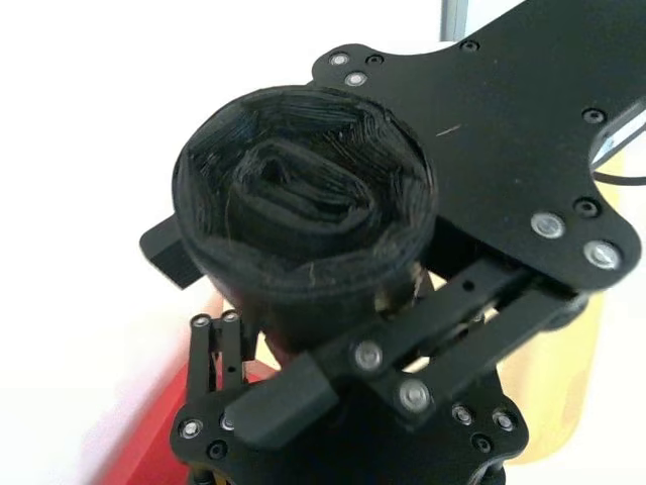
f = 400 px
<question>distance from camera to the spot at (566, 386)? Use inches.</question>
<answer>10.0 in</answer>
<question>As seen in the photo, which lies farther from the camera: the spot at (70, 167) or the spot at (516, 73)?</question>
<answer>the spot at (70, 167)</answer>
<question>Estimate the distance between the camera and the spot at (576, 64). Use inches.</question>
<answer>3.4 in</answer>
